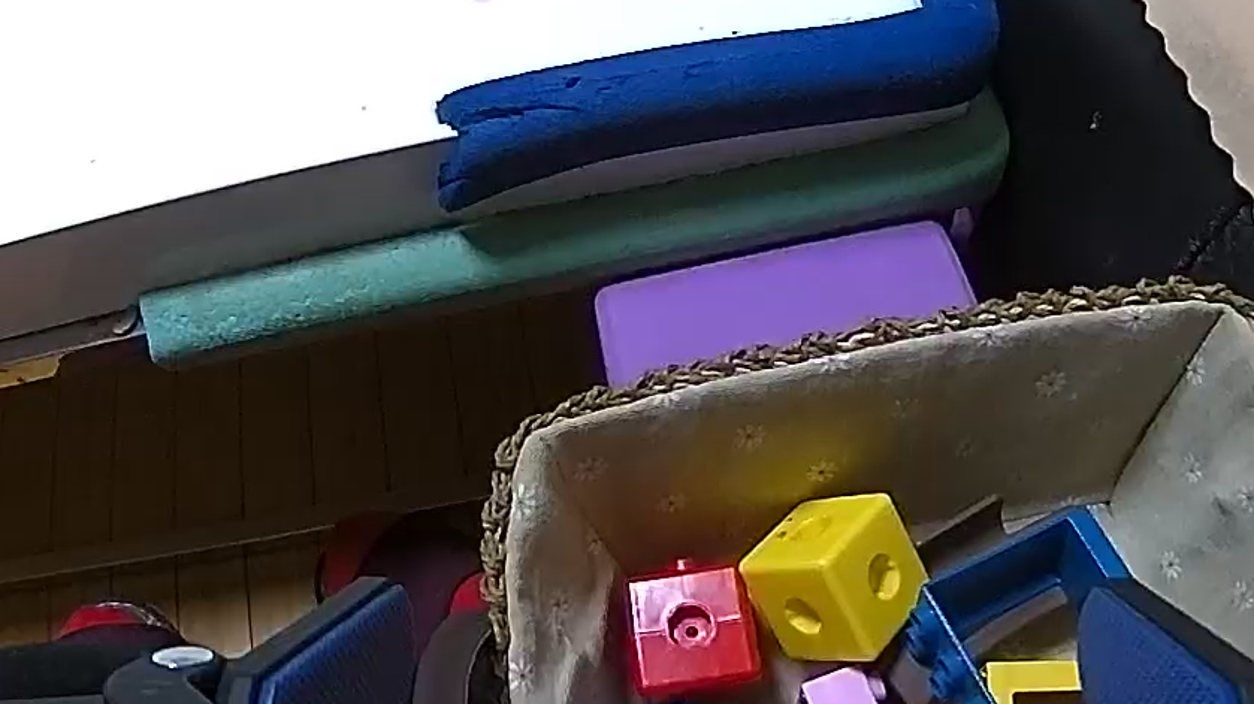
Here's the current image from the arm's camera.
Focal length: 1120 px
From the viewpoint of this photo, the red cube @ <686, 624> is 31.7 centimetres away.
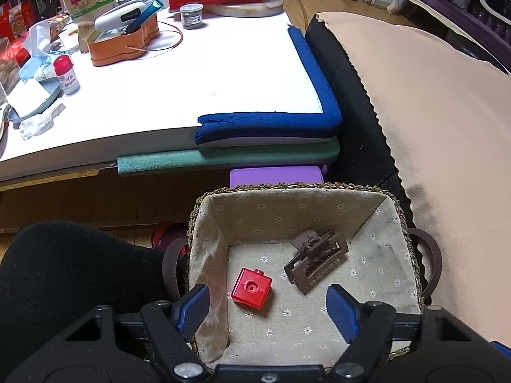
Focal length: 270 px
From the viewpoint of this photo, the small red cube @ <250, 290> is 28.9 centimetres away.
